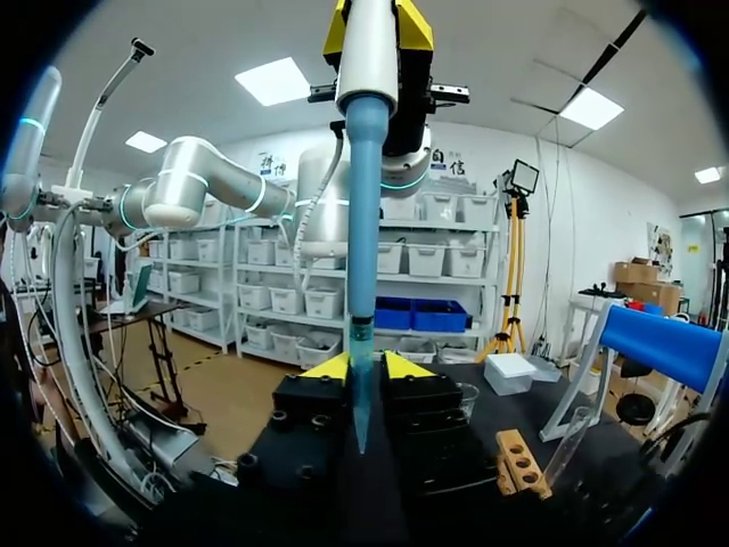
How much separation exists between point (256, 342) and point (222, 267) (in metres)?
0.82

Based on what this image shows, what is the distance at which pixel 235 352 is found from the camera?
7.178 ft

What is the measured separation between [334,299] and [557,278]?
2.42 metres

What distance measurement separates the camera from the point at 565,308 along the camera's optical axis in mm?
2081

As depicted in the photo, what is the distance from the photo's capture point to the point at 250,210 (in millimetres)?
553

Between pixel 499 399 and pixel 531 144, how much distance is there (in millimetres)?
2879

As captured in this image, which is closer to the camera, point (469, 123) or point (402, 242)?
point (402, 242)

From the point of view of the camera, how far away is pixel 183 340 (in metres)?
2.19

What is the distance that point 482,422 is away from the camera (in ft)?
1.25

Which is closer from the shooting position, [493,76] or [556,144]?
[493,76]

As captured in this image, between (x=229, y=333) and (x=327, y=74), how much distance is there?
276.0 cm

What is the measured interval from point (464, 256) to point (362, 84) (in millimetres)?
1763

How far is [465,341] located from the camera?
2196mm

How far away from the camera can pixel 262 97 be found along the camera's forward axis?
174.7cm

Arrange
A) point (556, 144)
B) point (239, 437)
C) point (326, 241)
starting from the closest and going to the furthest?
point (326, 241), point (239, 437), point (556, 144)

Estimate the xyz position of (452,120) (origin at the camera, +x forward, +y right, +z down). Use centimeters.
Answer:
(217.1, 91.3, -160.5)

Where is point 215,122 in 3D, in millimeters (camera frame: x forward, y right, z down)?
(2086, -1868, -1752)

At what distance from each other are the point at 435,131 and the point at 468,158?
0.47 m

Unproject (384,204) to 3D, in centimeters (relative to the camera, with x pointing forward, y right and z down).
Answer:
(183.0, 11.6, -48.3)

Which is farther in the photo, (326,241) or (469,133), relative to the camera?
(469,133)

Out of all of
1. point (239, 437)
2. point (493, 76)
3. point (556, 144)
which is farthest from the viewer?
point (556, 144)

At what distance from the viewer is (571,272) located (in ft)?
6.77

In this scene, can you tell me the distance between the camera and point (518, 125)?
1.96 metres
